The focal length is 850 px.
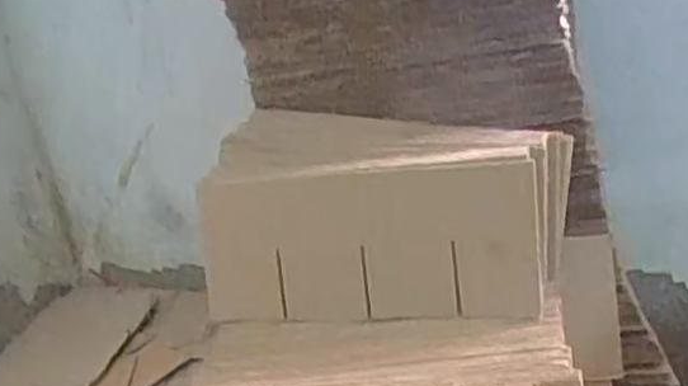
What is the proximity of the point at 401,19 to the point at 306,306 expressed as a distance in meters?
0.28

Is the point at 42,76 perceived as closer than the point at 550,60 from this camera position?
No

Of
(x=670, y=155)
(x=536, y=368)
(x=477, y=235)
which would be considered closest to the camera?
(x=536, y=368)

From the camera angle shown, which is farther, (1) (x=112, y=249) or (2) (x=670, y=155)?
(1) (x=112, y=249)

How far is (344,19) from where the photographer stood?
0.81 m

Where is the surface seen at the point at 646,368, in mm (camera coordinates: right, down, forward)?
(289, 168, 798)

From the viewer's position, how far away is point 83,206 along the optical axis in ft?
3.77

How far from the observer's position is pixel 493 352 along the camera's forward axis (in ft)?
2.24

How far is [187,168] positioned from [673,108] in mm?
582

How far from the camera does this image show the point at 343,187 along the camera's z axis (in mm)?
747

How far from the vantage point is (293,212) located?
0.77m

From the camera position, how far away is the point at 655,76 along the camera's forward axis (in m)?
0.89

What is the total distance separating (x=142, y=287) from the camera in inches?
44.65

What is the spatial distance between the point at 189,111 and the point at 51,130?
7.66 inches

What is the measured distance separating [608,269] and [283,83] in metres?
0.36

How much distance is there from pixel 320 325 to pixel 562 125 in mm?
290

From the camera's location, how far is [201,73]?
101.7 centimetres

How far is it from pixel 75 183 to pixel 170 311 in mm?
220

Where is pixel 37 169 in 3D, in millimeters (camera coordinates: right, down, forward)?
(-393, -30, 1118)

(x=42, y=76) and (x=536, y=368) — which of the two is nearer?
(x=536, y=368)

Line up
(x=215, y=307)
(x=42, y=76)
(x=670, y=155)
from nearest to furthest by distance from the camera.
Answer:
1. (x=215, y=307)
2. (x=670, y=155)
3. (x=42, y=76)

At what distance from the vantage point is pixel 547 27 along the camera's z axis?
776 millimetres

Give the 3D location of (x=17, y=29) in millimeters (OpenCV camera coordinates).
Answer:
(-407, -203, 1095)
